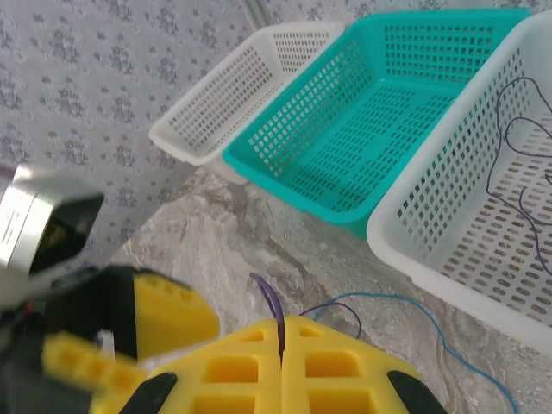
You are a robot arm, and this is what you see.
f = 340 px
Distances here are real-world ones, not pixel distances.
[INFO] Distance (point <468, 263>, point <482, 15>): 12.5 inches
[INFO] spatial distance point <384, 65> to point <310, 202>: 14.1 inches
[INFO] point <267, 309>-point <310, 202> closer to camera: point <310, 202>
[INFO] range to point <79, 31>: 21.4 inches
